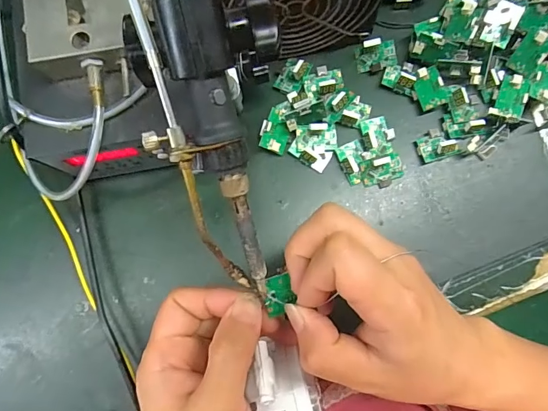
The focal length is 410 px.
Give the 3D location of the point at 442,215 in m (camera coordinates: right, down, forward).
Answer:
(0.129, 0.008, 0.304)

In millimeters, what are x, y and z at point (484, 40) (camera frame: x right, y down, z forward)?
(155, -122, 292)

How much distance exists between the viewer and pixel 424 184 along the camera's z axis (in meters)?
0.306

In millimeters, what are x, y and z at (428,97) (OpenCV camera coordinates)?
(117, -82, 303)

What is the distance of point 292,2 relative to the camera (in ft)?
0.845

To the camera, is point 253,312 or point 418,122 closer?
point 253,312

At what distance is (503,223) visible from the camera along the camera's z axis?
30.1 cm

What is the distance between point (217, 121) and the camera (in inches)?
6.89

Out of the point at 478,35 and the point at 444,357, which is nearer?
the point at 444,357

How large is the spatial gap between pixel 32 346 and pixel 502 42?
0.407m

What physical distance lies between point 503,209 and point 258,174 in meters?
0.189

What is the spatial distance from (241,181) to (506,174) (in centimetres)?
22.6

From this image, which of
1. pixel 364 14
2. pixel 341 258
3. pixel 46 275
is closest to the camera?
pixel 341 258

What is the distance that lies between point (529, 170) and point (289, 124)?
18.7 cm

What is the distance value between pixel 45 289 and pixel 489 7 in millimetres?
384

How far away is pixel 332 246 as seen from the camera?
0.174m

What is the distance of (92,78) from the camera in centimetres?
24.1

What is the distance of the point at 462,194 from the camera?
305mm

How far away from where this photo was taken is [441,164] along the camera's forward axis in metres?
0.307

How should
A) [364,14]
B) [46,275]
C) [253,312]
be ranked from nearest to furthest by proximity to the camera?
[253,312] < [364,14] < [46,275]

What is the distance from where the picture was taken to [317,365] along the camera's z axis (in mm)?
184

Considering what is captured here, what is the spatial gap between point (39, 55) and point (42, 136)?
0.159 feet
